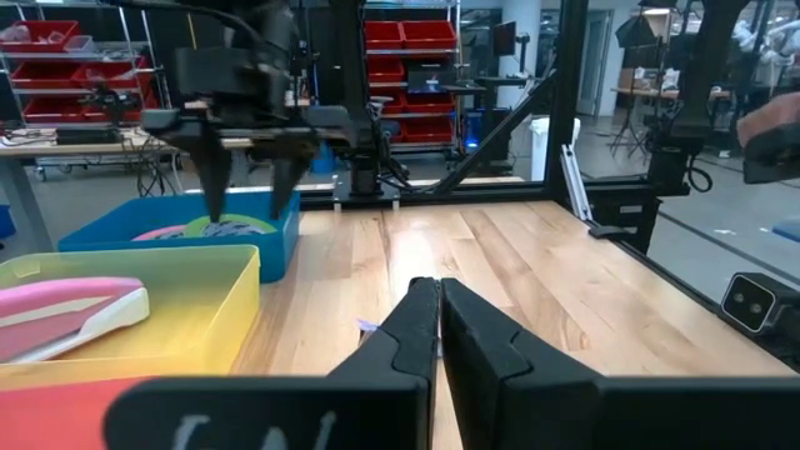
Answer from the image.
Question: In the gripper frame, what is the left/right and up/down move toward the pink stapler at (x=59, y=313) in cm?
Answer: 31.8cm to the left, then 13.8cm down

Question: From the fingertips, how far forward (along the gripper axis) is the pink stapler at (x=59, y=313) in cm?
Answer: approximately 21.3cm

